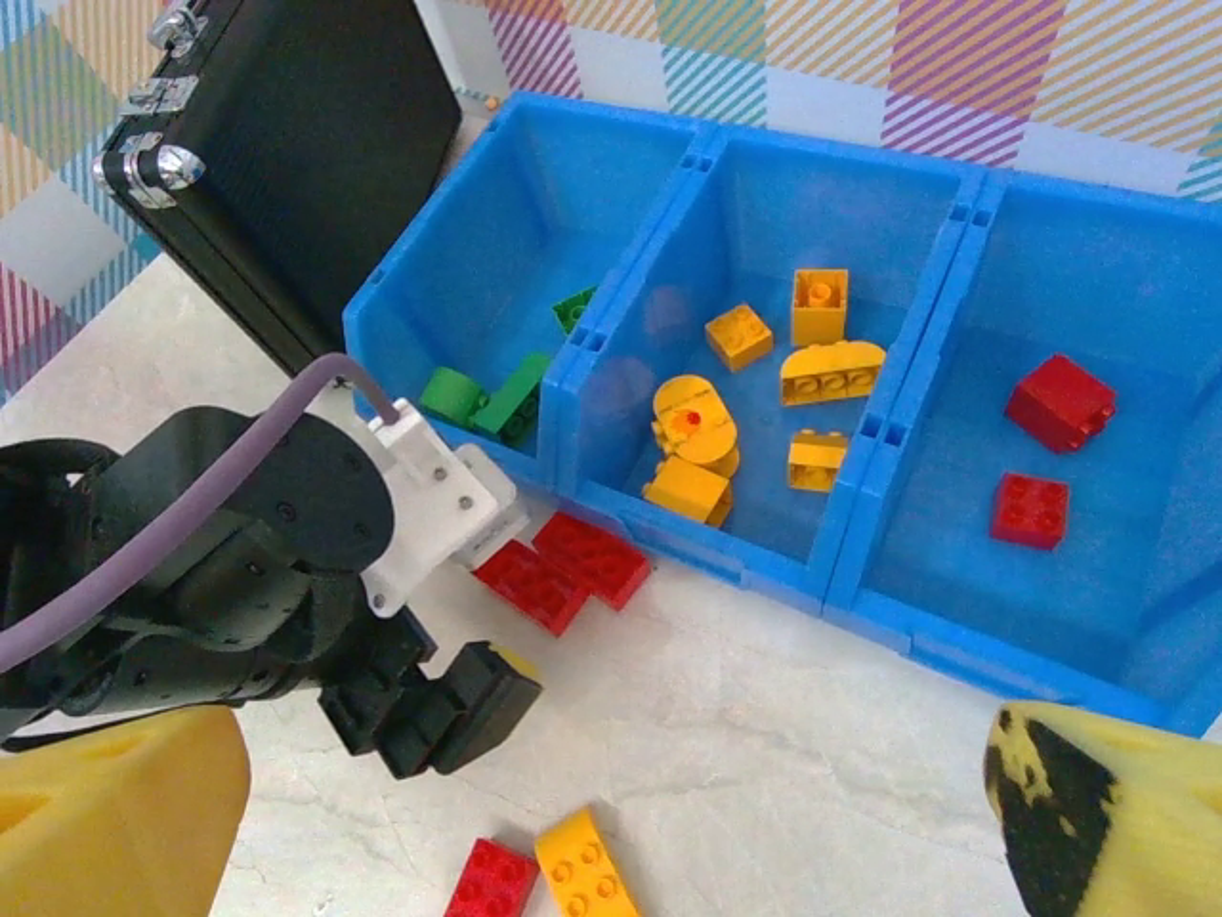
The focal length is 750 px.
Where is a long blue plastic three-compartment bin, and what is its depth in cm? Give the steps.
Location: (697, 228)
Edge pixels: (769, 593), (847, 145)
Span in the image = √((847 - 769)² + (593 - 145)²) = 455 px
Actual span ≈ 25.0 cm
Depth = focal length · actual span / span in the image = 750 · 25.0 / 455 = 41.2 cm
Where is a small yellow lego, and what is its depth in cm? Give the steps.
Location: (739, 339)
Edge pixels: (726, 312), (754, 362)
Span in the image = √((754 - 726)² + (362 - 312)²) = 57 px
Actual span ≈ 3.8 cm
Depth = focal length · actual span / span in the image = 750 · 3.8 / 57 = 50.0 cm
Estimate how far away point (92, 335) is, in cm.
65.5
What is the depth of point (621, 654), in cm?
42.3
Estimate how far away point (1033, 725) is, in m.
0.083
